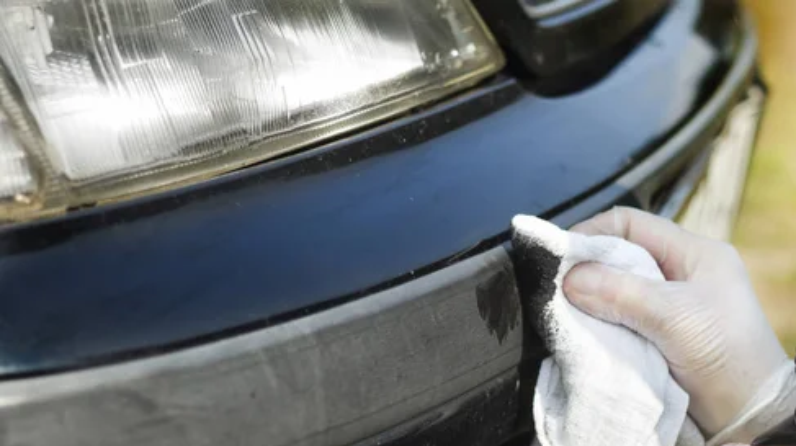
How far is the white cloth rag at 602,412 to the white latex glove at 685,312 in mm? Use a full sentence. -> The straight-line distance between the white cloth rag at 602,412 and the white latex glove at 685,312 is 70 mm.
need distance the spot at 468,366 to the spot at 417,223
In mm, please. Use a full sentence. -> Measured in 3D, the distance from the spot at 468,366 to the spot at 417,223 is 81 mm.
Let me know the depth of the white latex glove at 685,312. In mm, please. Use a full sentence. -> The white latex glove at 685,312 lies at roughly 956 mm from the camera.
Camera distance of the spot at 329,301 in mm? Use a full sentence. -> Looking through the camera, the spot at 329,301 is about 893 mm away.
Along the viewing direction, how far away is the spot at 468,366 in mm? Use a full sentence. -> Judging by eye, the spot at 468,366 is 941 mm from the camera.
Along the viewing direction, how far away is the white cloth rag at 602,412 in mm? Use a full sentence. -> The z-distance from the camera to the white cloth rag at 602,412 is 950 mm.
distance camera the spot at 417,223
In mm, please. Use a full sentence. -> The distance between the lens and the spot at 417,223 is 943 mm.
From the camera, how far is the spot at 602,288 in mm? Use a full sentence. -> From where the picture was taken, the spot at 602,288 is about 946 mm away.
